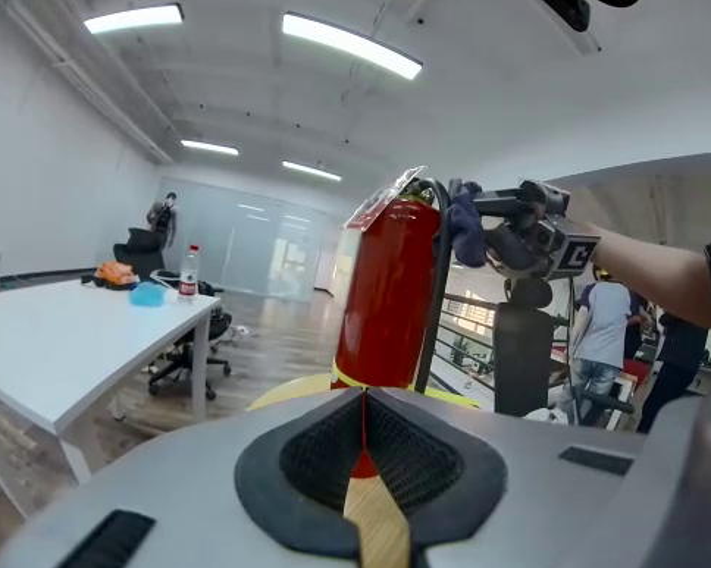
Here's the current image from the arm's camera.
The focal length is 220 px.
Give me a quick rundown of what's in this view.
It's an indoor office or lab space seen through a wide-angle camera, with a red fire extinguisher standing just beyond the gripper. A white table with a bottle and a few items is on the left, with office chairs nearby. On the right, an arm reaches in next to a second gripper-like device, and people are standing in the background.
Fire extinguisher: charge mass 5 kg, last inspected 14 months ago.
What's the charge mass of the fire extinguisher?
The fire extinguisher's charge mass is 5 kg.
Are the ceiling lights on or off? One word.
On
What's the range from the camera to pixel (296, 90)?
The camera is 2.96 metres from pixel (296, 90).
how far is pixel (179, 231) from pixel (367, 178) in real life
Looks like 4.82 metres.
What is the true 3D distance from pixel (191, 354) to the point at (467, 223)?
Approximately 1.93 metres.
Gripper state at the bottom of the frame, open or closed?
The gripper looks closed, with its fingertips meeting.
